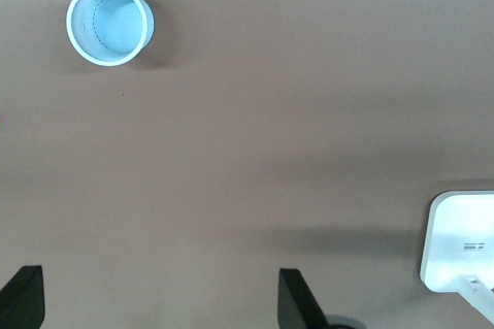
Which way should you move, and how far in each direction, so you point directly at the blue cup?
95 millimeters left; 167 millimeters up
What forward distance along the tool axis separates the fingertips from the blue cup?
379 millimeters
